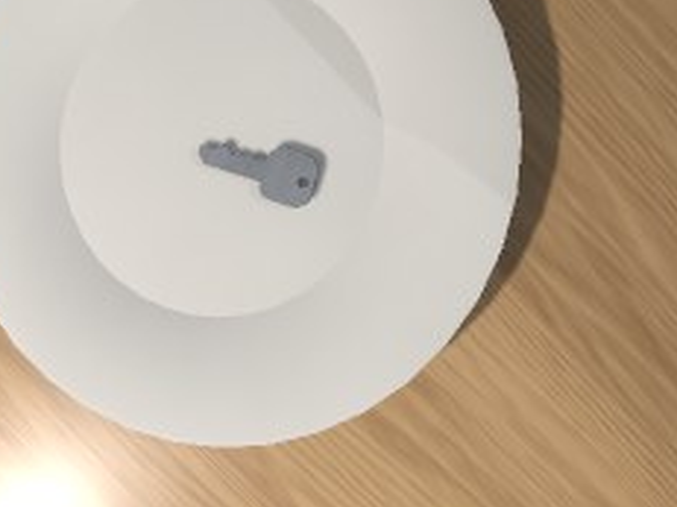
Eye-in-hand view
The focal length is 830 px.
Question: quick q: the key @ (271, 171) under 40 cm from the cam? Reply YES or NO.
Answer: YES

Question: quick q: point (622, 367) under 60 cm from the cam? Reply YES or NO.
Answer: YES

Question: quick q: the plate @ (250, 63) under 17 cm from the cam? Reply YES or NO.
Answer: NO

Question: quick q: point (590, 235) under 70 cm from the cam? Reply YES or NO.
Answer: YES

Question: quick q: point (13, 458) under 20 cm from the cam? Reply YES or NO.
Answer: NO

